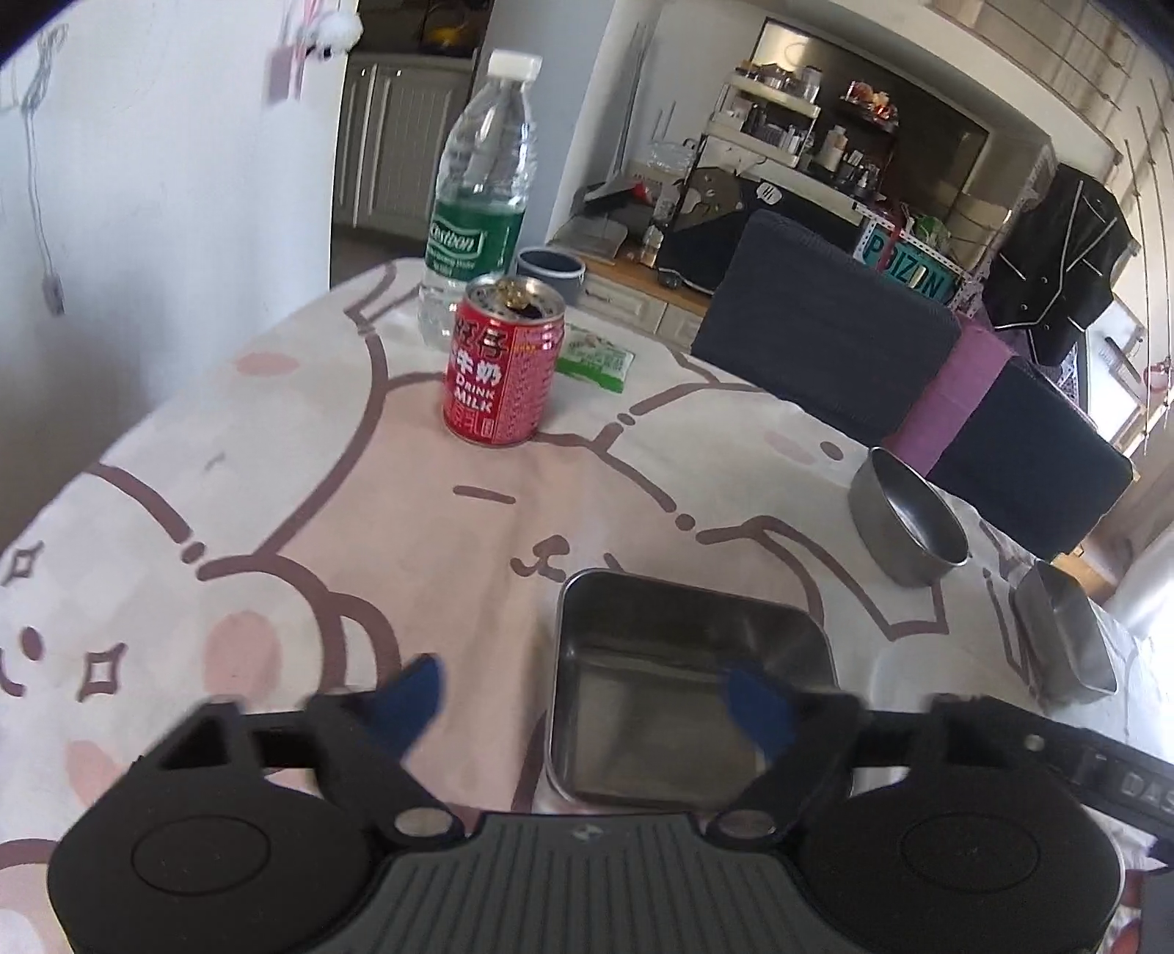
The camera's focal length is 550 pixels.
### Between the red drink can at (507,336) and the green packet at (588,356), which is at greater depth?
The green packet sits farther back.

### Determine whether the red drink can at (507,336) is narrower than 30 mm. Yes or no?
no

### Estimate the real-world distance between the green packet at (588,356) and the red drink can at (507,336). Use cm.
Looks like 15.6 cm.

